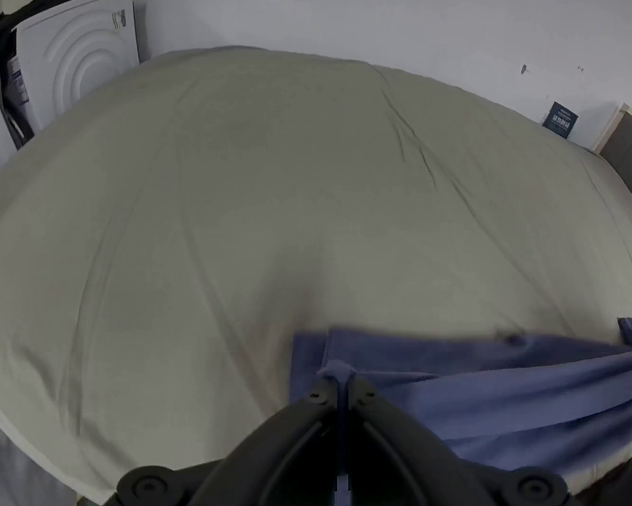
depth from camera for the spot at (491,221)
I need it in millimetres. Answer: 306 mm
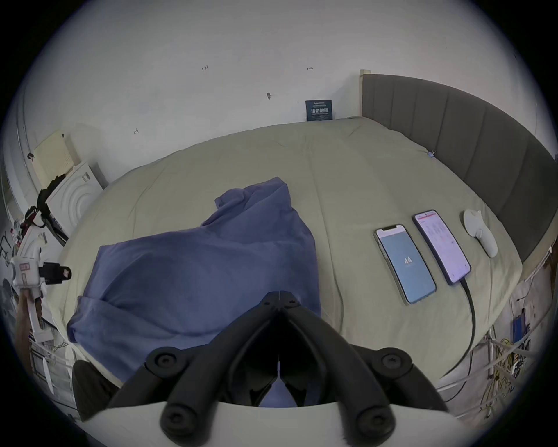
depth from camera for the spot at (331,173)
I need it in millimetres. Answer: 413 mm
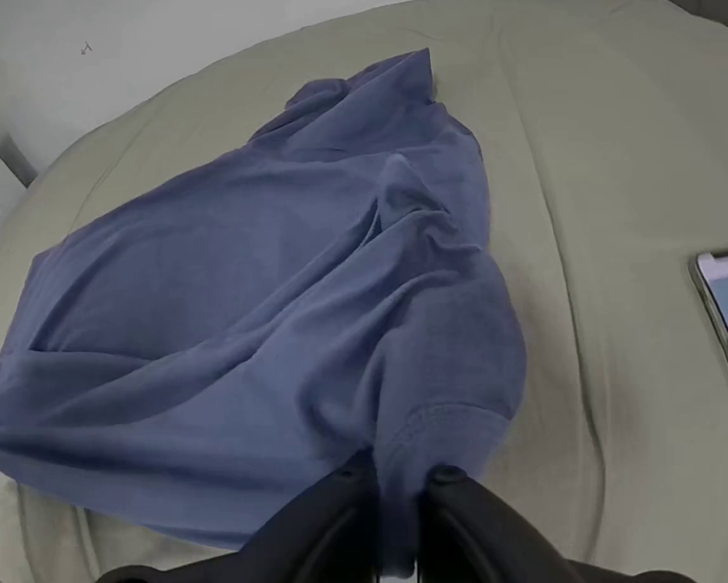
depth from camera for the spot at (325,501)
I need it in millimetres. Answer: 76 mm
